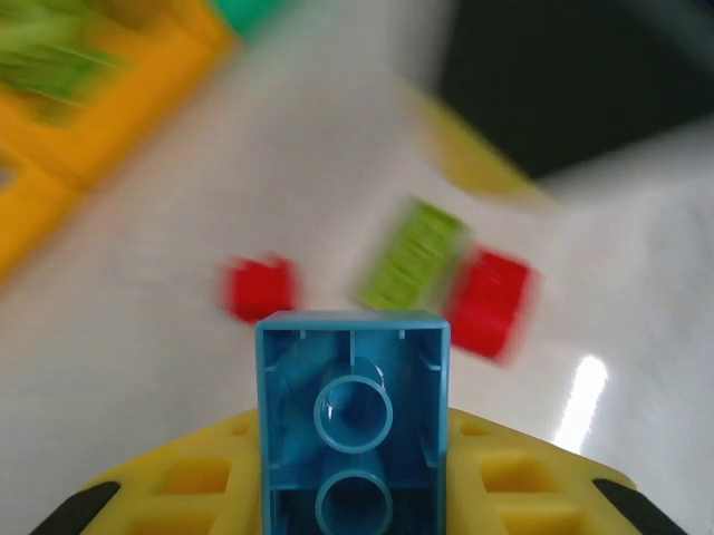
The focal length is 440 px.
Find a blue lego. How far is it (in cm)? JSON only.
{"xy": [353, 383], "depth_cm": 7.5}
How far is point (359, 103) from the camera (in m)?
0.272
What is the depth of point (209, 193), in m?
0.250
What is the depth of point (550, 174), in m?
0.079
